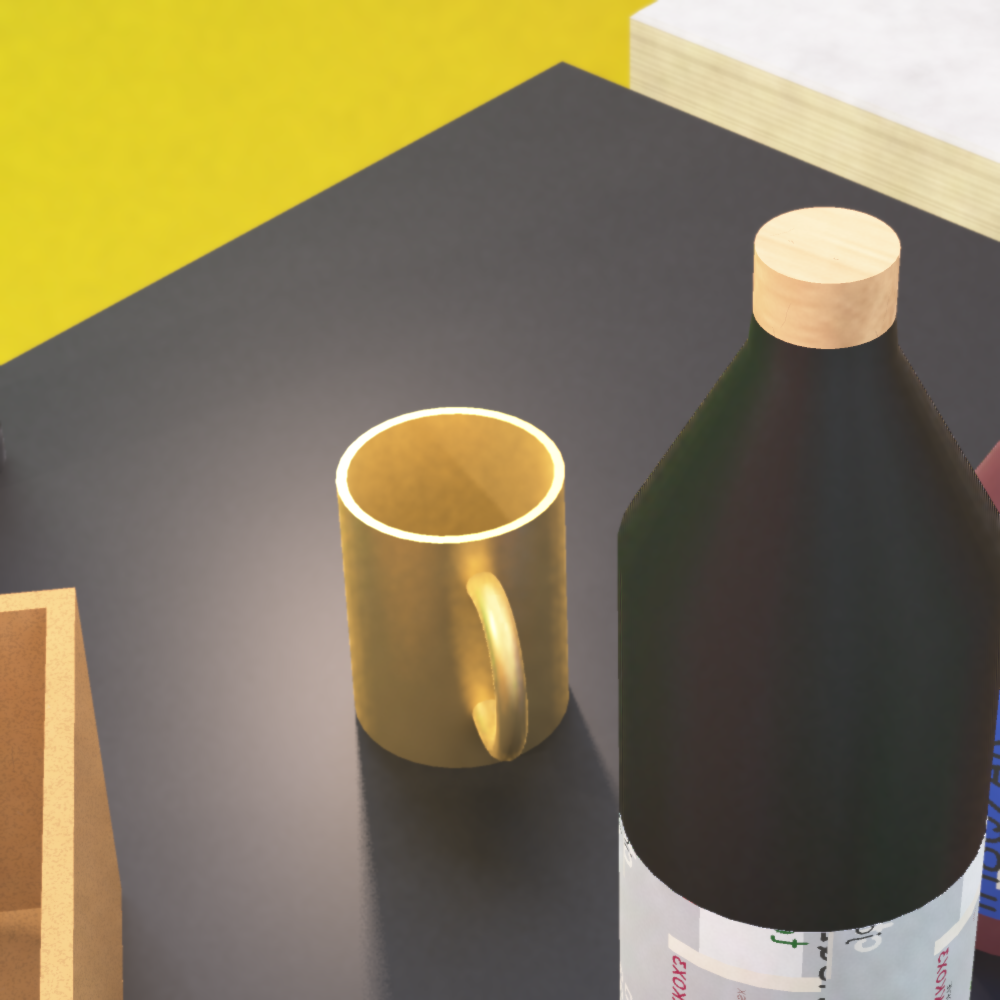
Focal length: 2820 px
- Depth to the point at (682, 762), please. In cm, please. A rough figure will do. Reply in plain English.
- Looking through the camera, the point at (682, 762) is about 63 centimetres away.
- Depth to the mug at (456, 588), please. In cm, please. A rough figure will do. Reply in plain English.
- Looking through the camera, the mug at (456, 588) is about 88 centimetres away.
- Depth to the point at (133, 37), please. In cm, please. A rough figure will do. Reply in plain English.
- Looking through the camera, the point at (133, 37) is about 295 centimetres away.
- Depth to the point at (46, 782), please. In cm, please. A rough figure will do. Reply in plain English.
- Looking through the camera, the point at (46, 782) is about 74 centimetres away.
